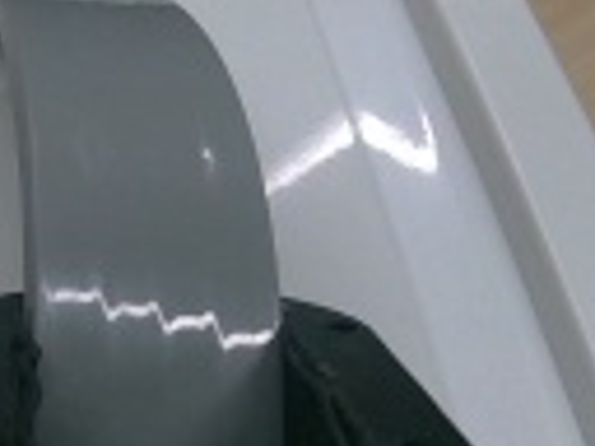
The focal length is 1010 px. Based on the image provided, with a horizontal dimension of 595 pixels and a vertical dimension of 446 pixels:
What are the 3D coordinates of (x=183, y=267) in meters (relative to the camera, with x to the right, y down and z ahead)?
(-0.011, 0.004, 0.097)

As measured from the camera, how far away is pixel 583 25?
15.68 inches

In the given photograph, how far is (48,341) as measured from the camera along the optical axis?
89 mm

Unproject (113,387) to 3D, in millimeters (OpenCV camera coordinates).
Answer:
(-16, 15, 89)

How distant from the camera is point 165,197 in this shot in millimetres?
101

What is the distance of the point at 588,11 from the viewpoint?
0.403 meters

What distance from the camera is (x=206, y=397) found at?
9.2 centimetres

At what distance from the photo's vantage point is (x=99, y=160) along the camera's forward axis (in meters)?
0.103

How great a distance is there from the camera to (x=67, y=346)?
3.50 inches

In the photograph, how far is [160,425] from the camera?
0.089 meters

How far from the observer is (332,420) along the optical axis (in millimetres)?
84

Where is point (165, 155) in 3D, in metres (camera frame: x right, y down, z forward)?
(-0.014, -0.007, 0.106)
